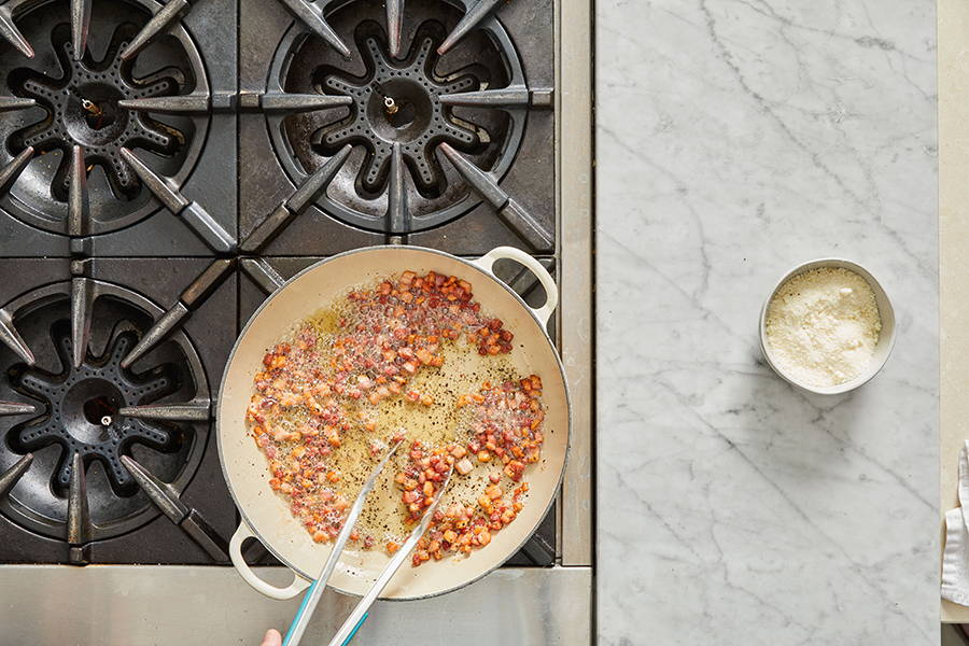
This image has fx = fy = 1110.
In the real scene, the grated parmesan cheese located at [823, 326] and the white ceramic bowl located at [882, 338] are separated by 5 cm, point to point.
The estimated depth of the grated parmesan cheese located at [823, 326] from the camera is 101 cm.
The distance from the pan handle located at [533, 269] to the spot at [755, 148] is 25 cm.
